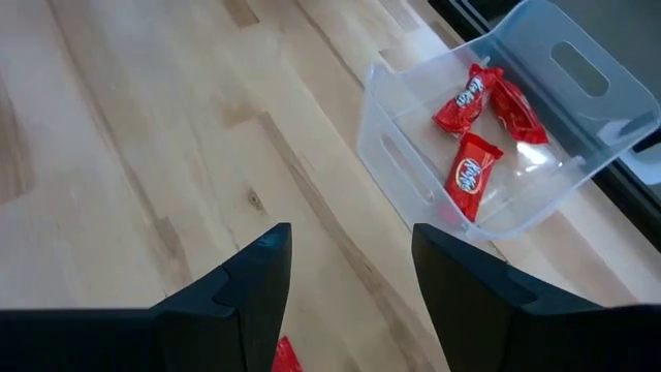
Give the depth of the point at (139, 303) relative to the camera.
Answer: 220 mm.
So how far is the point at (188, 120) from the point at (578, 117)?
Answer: 337 mm.
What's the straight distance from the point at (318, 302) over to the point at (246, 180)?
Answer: 108 mm.
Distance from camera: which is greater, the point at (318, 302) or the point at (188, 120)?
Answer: The point at (188, 120).
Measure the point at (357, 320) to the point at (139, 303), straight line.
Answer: 148 mm.
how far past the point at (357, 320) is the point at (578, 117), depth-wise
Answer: 55 mm.
